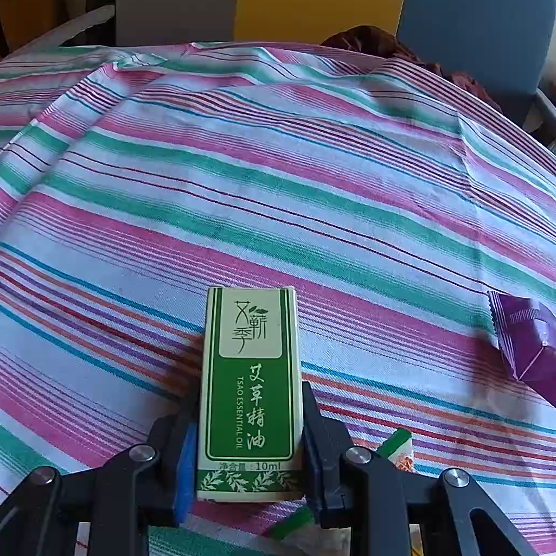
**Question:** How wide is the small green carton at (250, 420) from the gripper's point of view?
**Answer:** around 3.0 centimetres

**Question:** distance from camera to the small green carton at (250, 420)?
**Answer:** around 9.3 centimetres

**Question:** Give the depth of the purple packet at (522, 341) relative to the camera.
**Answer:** around 11.3 centimetres

